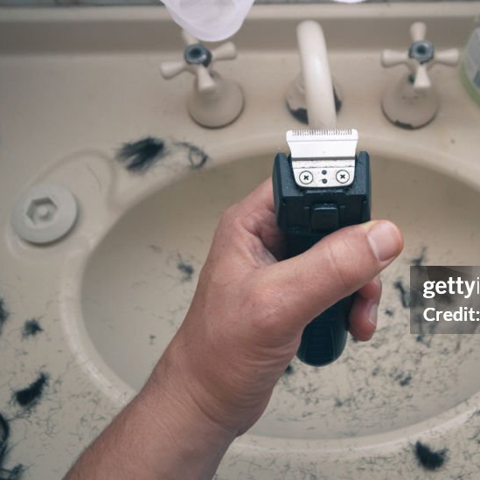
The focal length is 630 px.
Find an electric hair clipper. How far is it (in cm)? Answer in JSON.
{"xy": [321, 212], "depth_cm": 35.8}
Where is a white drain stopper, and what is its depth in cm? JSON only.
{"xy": [45, 213], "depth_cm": 52.6}
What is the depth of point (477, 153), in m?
0.552
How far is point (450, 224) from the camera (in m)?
0.584
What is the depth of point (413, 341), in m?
0.558
